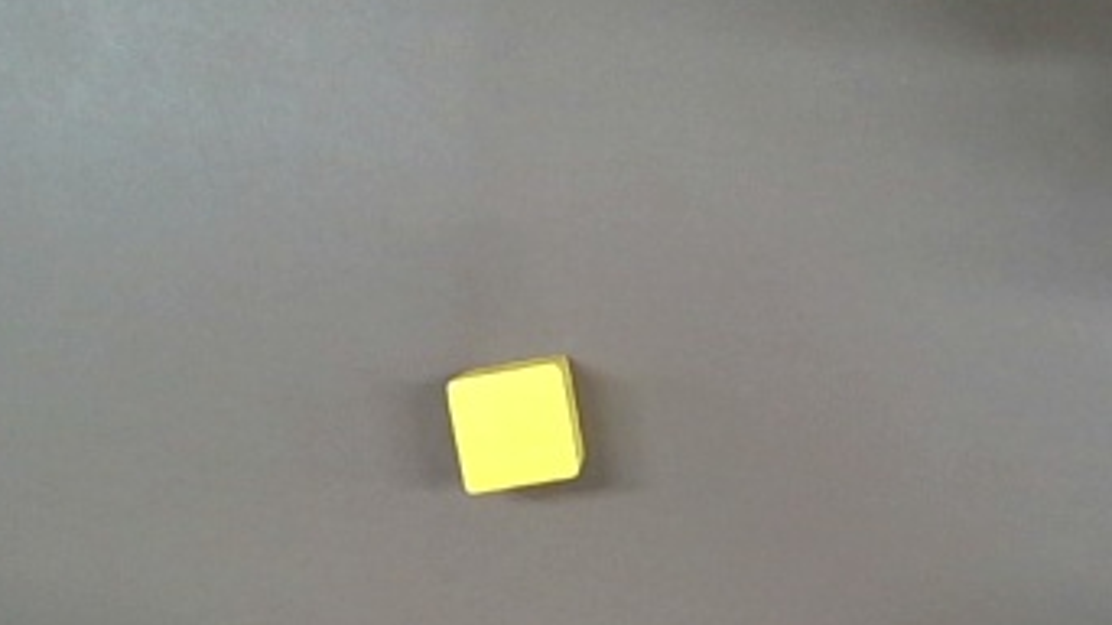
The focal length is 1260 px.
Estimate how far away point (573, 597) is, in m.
0.593
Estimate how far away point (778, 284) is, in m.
0.563
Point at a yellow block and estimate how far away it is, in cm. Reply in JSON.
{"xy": [515, 428], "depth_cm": 53.0}
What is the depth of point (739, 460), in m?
0.578
